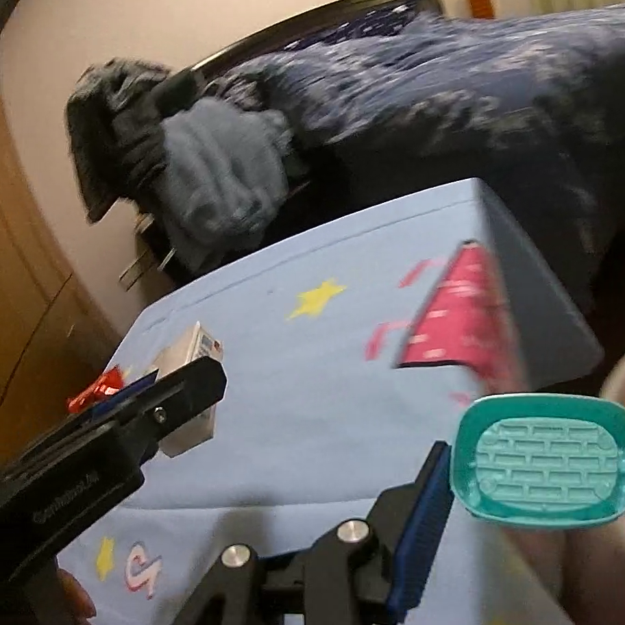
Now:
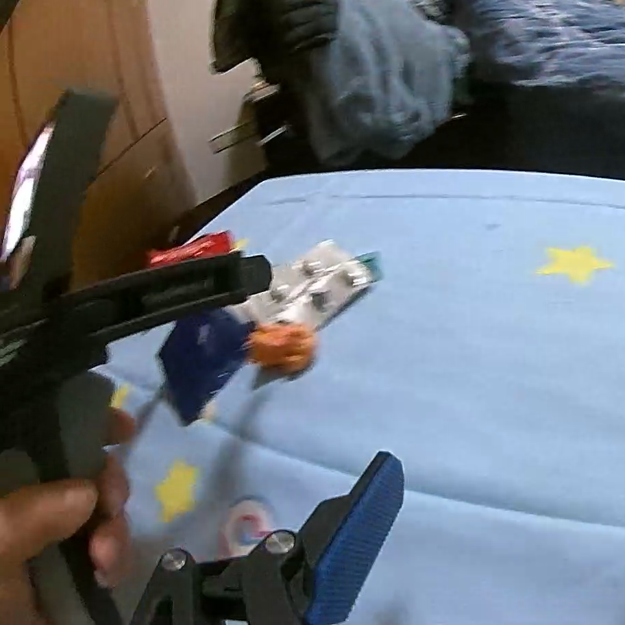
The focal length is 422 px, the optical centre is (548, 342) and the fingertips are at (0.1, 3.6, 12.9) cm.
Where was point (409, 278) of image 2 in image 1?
[218, 354]
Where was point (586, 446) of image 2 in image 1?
[295, 446]
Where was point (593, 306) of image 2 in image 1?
[322, 330]
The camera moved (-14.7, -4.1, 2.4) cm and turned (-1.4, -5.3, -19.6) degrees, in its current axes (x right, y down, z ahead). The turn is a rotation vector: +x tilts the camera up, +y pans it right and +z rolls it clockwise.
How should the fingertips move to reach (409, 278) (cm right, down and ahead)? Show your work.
Same point in image 1: (218, 354)
Lens distortion: too large to triangulate
Depth by eye: about 27.0 cm
Right of the camera: about -9.3 cm
Down from the camera: about -4.3 cm
Offset = (right, down, depth) - fingertips = (-9.3, -4.3, 27.0) - (0.1, 3.6, 12.9) = (-9.4, -7.9, 14.1) cm
Would the fingertips close on that exact spot? no
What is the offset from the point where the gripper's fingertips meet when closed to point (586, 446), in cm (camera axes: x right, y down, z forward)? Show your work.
Same point in image 1: (295, 446)
Lens distortion: too large to triangulate
Depth by eye: about 18.1 cm
Right of the camera: about 1.7 cm
Down from the camera: about 4.6 cm
Offset = (right, down, depth) - fingertips = (1.7, 4.6, 18.1) - (0.1, 3.6, 12.9) = (1.6, 1.0, 5.2) cm
Would the fingertips close on that exact spot? no
